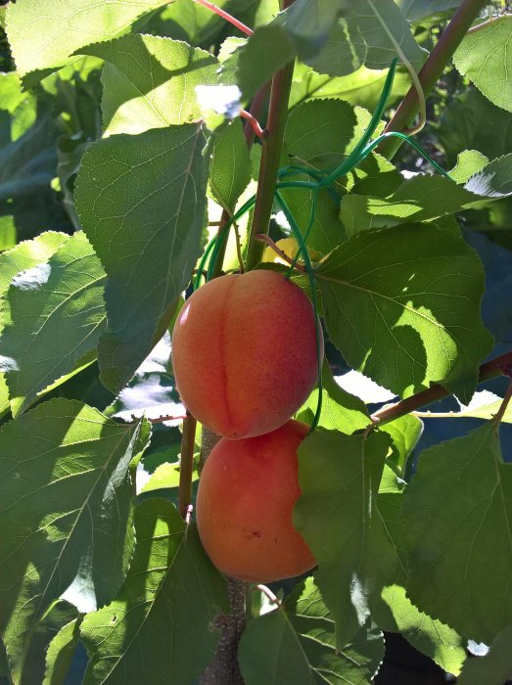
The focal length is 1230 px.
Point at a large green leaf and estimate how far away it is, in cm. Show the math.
Pixel: (142, 234)
Edges: (116, 390), (156, 130)
Apparent size = sqrt((156 - 116)^2 + (390 - 130)^2) = 263 px
Physical size: about 8.1 cm
Distance = focal length * physical size / apparent size = 1230 * 8.1 / 263 = 37.9 cm
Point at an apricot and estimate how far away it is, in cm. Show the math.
Pixel: (245, 352)
Edges: (227, 436), (262, 270)
Apparent size = sqrt((262 - 227)^2 + (436 - 270)^2) = 170 px
Physical size: about 5.8 cm
Distance = focal length * physical size / apparent size = 1230 * 5.8 / 170 = 42.0 cm
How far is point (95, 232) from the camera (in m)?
0.385
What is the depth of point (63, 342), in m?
0.457
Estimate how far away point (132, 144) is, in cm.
38.8
